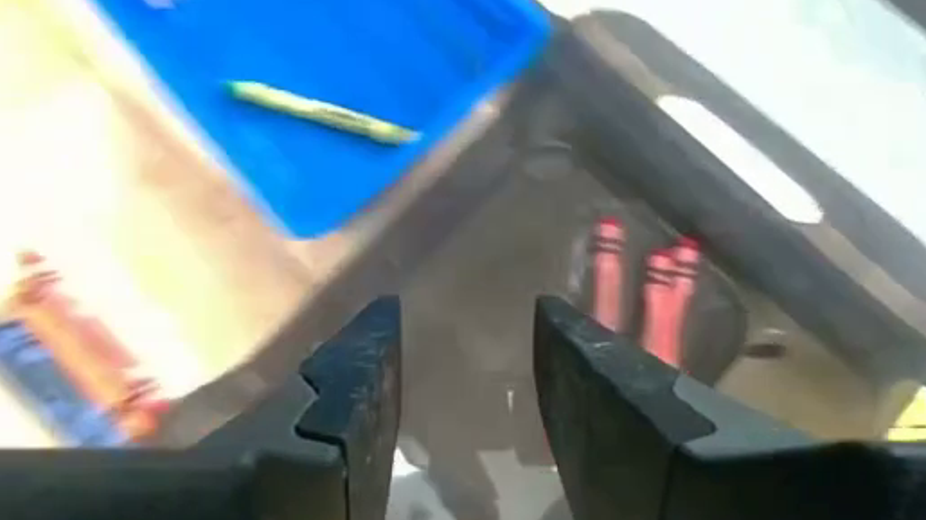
1. Hand placement for shoving the blue crayon away from the gripper: left or right side of it, from the camera's view?
a) right
b) left
a)
2. Scanning this image left to right, as in English, would you reach the blue crayon after or before the centre?
a) before
b) after
a)
